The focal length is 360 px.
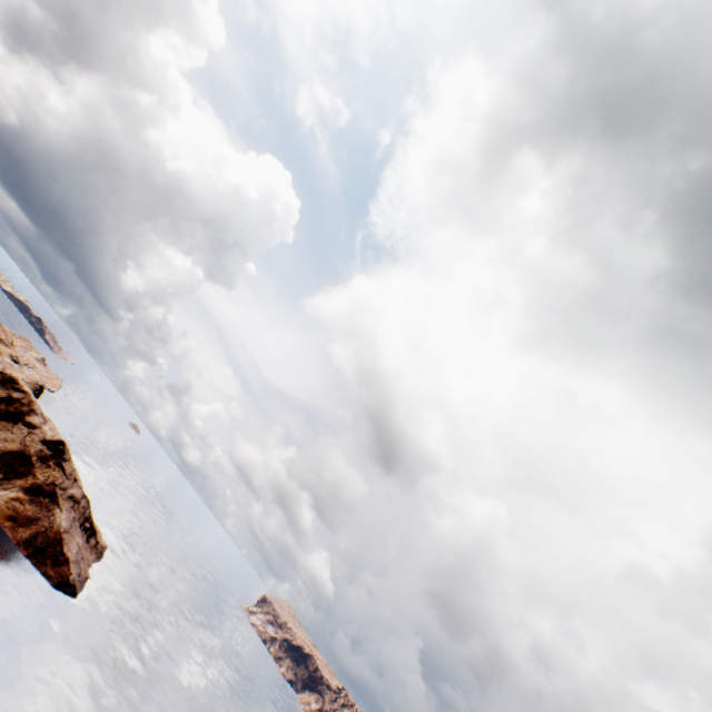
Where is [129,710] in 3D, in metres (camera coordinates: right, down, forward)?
(-28.40, 44.45, 44.66)

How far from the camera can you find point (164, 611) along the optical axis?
76.8 metres

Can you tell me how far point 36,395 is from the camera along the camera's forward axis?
60.1m

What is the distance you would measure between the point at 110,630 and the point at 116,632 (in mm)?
1465

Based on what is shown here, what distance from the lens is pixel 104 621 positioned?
174 ft

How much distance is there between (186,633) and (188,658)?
361 inches

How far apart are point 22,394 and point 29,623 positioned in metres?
32.1

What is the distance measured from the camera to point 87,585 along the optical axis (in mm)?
55750

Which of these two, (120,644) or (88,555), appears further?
(88,555)

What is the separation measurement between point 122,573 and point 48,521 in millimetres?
29375

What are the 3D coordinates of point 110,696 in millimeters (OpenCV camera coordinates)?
(-29759, 41366, 43188)

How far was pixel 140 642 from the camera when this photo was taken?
58.7 metres

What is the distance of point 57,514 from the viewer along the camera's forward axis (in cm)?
5112

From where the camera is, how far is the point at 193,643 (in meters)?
79.2

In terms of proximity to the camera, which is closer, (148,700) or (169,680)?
(148,700)

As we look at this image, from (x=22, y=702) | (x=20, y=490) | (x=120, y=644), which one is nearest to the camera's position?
(x=22, y=702)

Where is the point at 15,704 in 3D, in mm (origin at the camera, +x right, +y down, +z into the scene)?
(-30066, 30753, 31391)

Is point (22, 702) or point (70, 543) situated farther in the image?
point (70, 543)

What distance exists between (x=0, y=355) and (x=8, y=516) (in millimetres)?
25334

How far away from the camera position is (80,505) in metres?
57.1

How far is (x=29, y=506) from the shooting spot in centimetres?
4947

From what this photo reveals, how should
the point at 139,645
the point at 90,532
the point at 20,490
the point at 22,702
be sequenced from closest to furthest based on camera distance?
1. the point at 22,702
2. the point at 20,490
3. the point at 139,645
4. the point at 90,532

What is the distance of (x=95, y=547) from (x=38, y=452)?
913 inches
